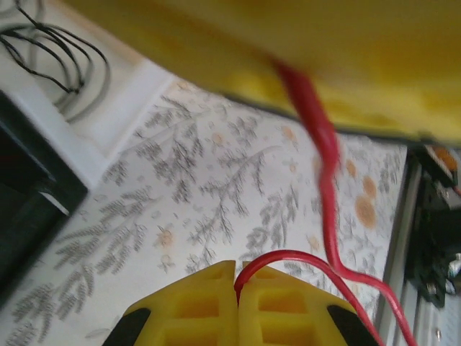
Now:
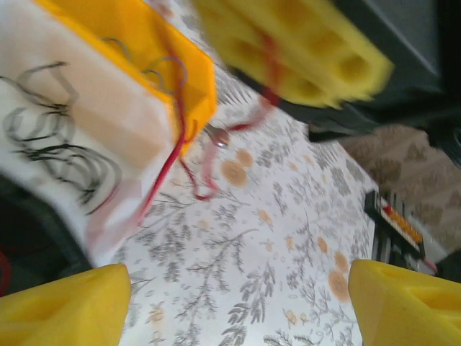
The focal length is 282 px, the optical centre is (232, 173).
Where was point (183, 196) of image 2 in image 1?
[193, 104]
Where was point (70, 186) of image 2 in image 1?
[48, 82]
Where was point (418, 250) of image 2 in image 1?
[451, 178]
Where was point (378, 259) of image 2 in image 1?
[406, 185]
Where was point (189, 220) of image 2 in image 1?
[202, 132]
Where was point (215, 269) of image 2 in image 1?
[231, 189]
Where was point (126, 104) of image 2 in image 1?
out of view
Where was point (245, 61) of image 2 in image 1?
moved
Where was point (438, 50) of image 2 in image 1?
moved
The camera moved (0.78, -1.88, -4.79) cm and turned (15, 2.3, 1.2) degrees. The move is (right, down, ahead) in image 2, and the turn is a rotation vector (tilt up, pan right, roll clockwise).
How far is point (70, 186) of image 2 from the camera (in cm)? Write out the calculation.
Match in image 1: (48, 82)
Lens distortion: small
With the camera's turn undone = (48, 82) rotated by (-15, -2.3, -1.2) degrees = (39, 161)
Disparity in x = 39 − 70 = -31 px
Pixels from centre = 39 − 232 = -193 px
Depth = (focal length × move right − pixels from centre × move ahead) / disparity = (282 × 0.78 − (-193) × (-4.79)) / (-31) = (219.96 − 924.47) / (-31) = -704.51 / (-31) = 22.7 cm
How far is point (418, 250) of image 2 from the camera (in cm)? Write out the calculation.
Match in image 1: (451, 178)
Lens distortion: small
With the camera's turn undone = (451, 178) rotated by (-15, -2.3, -1.2) degrees = (442, 248)
Disparity in x = 442 − 418 = 24 px
Pixels from centre = 442 − 232 = 210 px
Depth = (focal length × move right − pixels from centre × move ahead) / disparity = (282 × 0.78 − 210 × (-4.79)) / 24 = (219.96 − (-1005.9)) / 24 = 1225.86 / 24 = 51.1 cm
